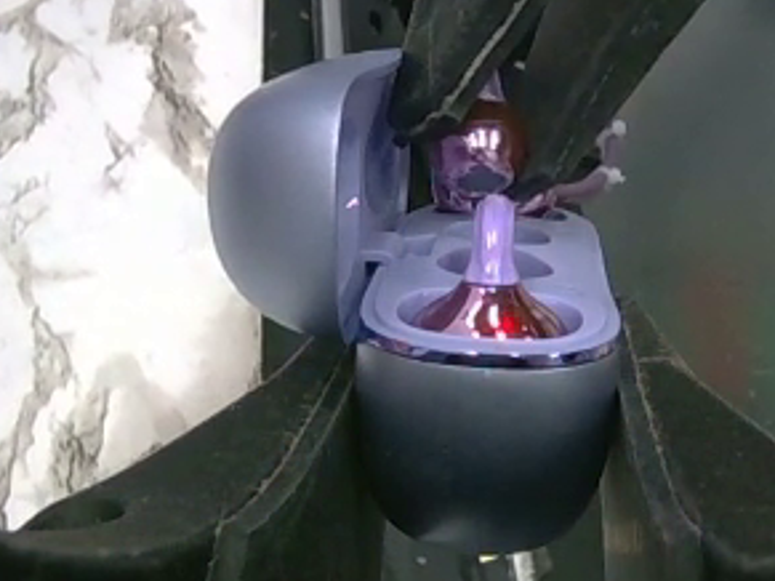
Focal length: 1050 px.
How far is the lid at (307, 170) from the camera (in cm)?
12.3
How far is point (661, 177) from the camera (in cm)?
57.3
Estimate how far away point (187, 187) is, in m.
0.442
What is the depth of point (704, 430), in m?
0.095
